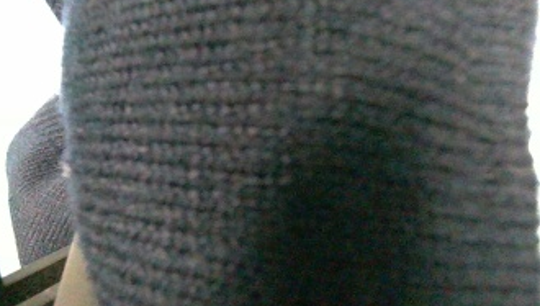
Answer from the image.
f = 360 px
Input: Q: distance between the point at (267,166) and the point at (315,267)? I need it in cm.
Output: 1.7
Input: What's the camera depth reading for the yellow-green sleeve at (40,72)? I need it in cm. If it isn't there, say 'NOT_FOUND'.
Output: NOT_FOUND
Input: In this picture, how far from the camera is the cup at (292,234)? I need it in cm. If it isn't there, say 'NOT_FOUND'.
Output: NOT_FOUND
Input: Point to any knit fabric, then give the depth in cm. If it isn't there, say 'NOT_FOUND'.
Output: (306,156), 5.2 cm
